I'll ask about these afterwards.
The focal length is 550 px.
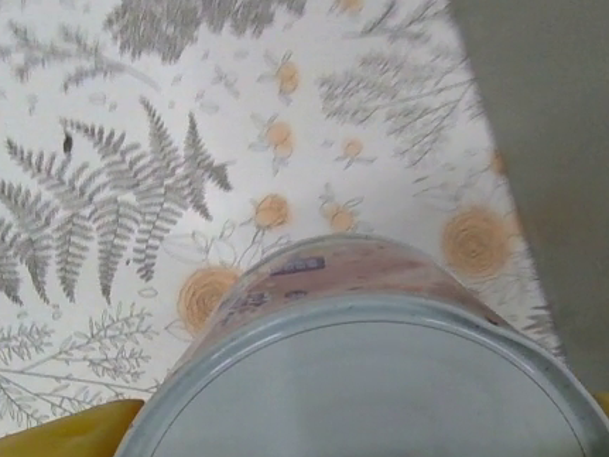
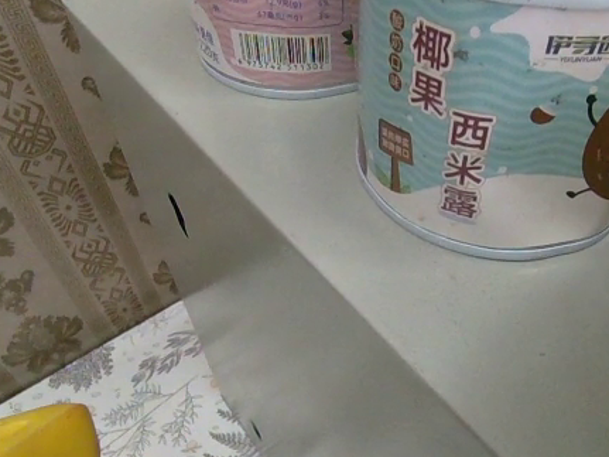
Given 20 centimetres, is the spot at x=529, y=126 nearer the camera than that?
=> Yes.
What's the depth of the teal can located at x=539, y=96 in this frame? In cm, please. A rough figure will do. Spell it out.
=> Nine centimetres.
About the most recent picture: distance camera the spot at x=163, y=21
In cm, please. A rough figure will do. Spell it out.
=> Twenty-one centimetres.
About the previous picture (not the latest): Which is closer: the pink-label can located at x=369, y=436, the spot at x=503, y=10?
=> The pink-label can located at x=369, y=436.
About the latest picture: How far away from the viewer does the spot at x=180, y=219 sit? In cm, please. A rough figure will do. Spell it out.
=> Twenty-four centimetres.
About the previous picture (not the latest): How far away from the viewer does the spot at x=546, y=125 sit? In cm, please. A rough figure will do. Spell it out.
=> Twenty-five centimetres.
